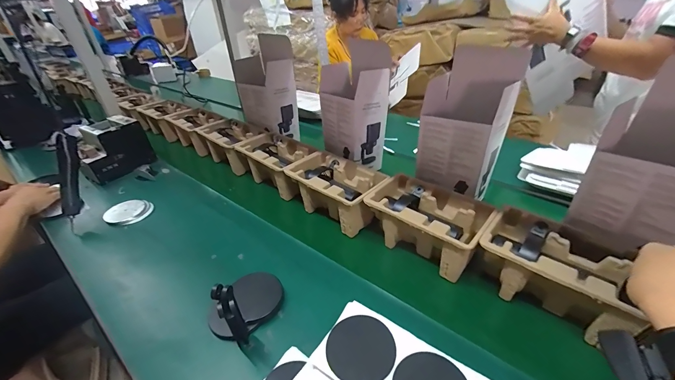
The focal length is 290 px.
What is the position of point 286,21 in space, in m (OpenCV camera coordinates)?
(-0.398, -1.328, 2.261)

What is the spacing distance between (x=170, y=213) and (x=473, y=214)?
74.0cm

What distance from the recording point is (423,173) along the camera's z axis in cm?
70.8

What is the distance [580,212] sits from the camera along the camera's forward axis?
1.731 feet

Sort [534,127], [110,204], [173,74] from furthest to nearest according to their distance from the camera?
[173,74]
[534,127]
[110,204]

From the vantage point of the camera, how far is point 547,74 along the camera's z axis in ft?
3.220

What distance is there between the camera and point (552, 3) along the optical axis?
85.9 cm

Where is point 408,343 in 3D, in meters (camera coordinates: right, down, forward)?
(0.099, 0.214, 0.400)

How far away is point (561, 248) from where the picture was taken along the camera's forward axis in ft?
1.568

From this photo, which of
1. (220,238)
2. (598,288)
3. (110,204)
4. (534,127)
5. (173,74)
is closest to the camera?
(598,288)

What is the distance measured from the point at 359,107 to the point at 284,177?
270 millimetres

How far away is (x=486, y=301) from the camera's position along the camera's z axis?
0.524 metres

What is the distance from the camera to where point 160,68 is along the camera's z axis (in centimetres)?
217.8

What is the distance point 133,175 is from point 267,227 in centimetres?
54.1

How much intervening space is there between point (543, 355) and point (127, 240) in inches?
34.84

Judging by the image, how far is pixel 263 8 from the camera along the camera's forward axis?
2336 mm

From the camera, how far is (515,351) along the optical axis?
48.3 cm

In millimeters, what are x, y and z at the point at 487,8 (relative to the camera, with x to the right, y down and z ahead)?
(957, -1160, 1830)

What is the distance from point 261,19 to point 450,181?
2.429m

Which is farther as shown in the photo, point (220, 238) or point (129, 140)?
point (129, 140)

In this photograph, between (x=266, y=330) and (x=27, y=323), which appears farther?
(x=27, y=323)

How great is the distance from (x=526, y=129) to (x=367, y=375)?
1.605 meters

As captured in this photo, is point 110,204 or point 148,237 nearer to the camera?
point 148,237
